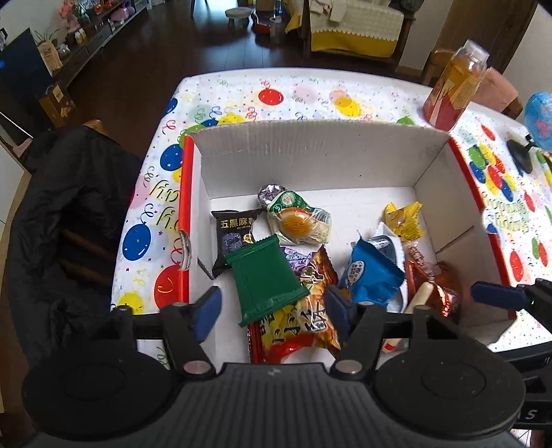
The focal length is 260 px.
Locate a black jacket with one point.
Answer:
(69, 206)

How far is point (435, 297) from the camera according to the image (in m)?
0.203

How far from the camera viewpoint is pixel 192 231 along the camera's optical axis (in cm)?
17.9

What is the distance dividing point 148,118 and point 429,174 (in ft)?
5.209

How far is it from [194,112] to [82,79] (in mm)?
2483

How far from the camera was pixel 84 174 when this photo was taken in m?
0.338

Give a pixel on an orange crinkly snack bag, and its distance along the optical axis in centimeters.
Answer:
(303, 324), 18.0 centimeters

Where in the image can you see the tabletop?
[310,93]

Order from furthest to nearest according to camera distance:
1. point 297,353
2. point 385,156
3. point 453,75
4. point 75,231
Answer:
point 75,231 > point 453,75 > point 385,156 > point 297,353

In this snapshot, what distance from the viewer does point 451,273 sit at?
0.243 meters

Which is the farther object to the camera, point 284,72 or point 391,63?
point 391,63

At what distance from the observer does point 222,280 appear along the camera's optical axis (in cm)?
26.1

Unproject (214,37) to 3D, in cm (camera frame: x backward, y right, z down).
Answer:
(-188.8, -55.2, -182.0)

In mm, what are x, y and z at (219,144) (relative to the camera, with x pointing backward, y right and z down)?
(-224, -49, -78)

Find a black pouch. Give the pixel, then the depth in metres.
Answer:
(233, 237), 0.250 metres

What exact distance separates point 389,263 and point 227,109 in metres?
0.326

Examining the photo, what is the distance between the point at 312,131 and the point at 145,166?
23.1cm

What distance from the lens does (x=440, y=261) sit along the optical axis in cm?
26.7

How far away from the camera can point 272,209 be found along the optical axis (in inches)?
10.34

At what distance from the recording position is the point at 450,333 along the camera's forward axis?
0.068 meters

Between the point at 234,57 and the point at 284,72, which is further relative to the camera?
the point at 234,57

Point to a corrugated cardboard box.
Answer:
[310, 155]

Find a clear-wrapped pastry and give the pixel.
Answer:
[299, 224]
